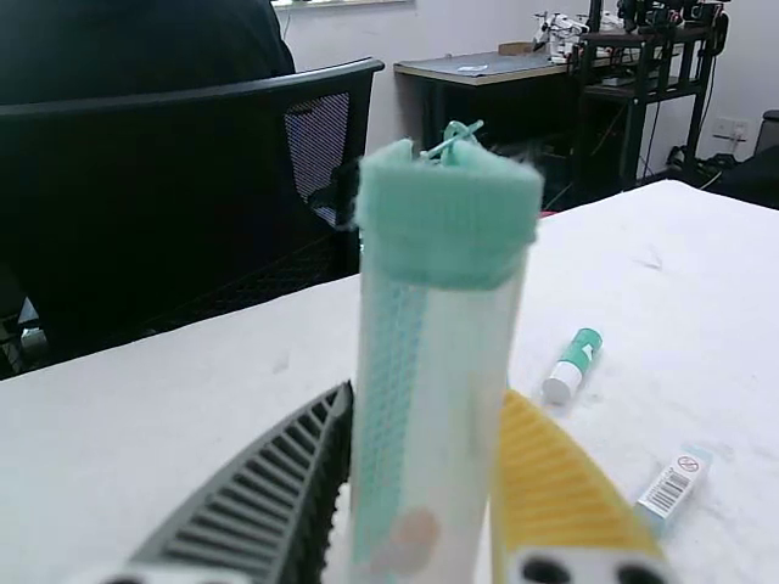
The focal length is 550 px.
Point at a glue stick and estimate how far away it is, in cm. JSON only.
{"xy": [572, 361], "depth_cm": 39.1}
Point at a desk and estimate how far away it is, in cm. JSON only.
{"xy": [160, 414], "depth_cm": 41.0}
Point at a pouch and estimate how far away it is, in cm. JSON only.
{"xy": [443, 280], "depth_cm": 9.1}
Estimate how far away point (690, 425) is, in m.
0.350
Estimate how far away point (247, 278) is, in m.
0.755
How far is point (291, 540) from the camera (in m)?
0.090
